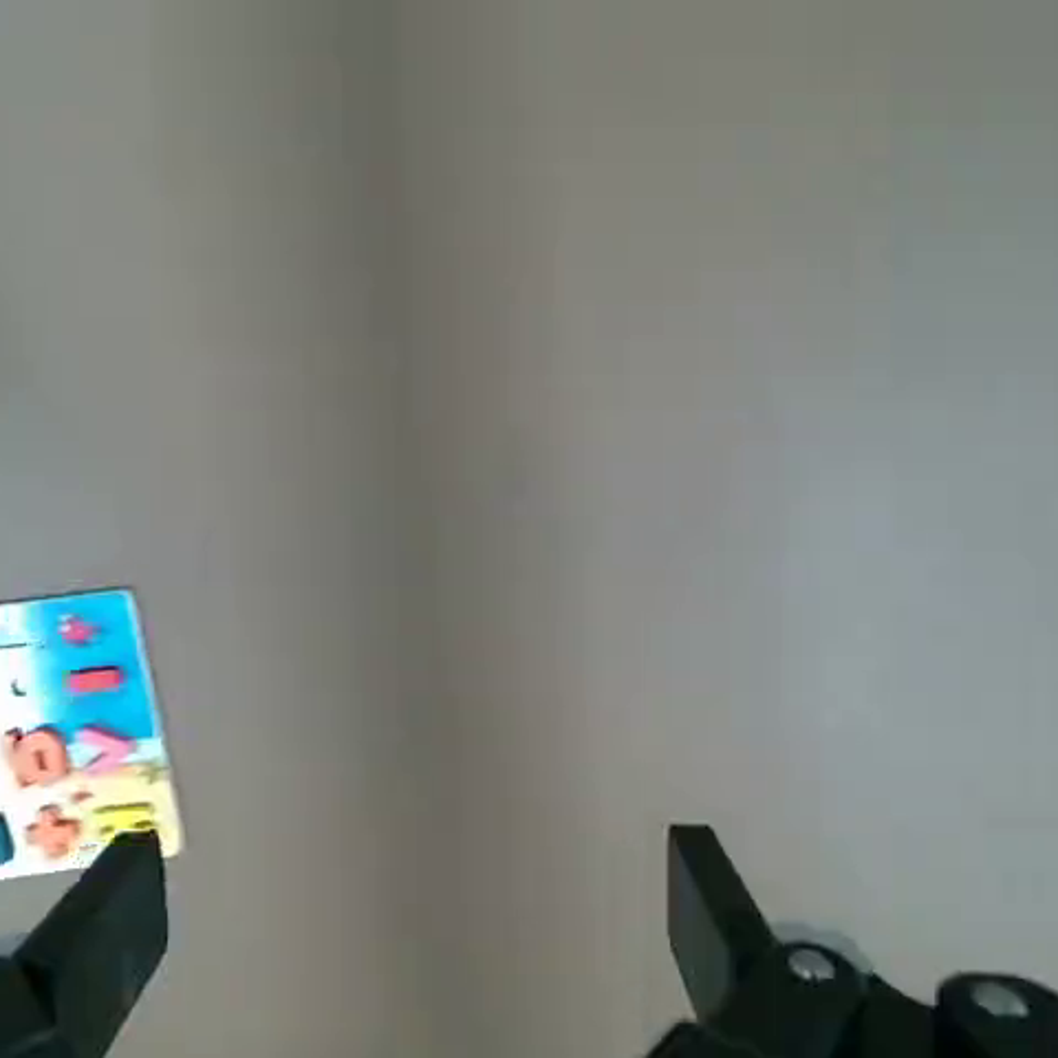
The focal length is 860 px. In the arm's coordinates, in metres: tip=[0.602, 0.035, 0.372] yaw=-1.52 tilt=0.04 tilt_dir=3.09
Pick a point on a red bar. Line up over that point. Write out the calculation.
Red bar: pixel (87, 682)
Where the gripper would land: (460, 528)
Error right in the picture ≈ -0.233 m
Error up in the picture ≈ -0.092 m
Picture right, in the arm's axes = (cos(yaw), sin(yaw)) = (cos(-1.52), sin(-1.52)) = (0.051, -0.999)
Picture up, in the arm's axes = (-sin(yaw), cos(yaw)) = (0.999, 0.051)
Move = error right × picture right + error up × picture up = -0.233 × (0.051, -0.999) + (-0.092) × (0.999, 0.051) = (-0.104, 0.228) m
Target = tip + move = (0.602, 0.035) + (-0.104, 0.228) = (0.498, 0.263) m
Distance to move = √((-0.104)² + 0.228²) = 0.251 m
Lined up to begin with (within 0.02 m)? 0.251 ≥ 0.02, so no
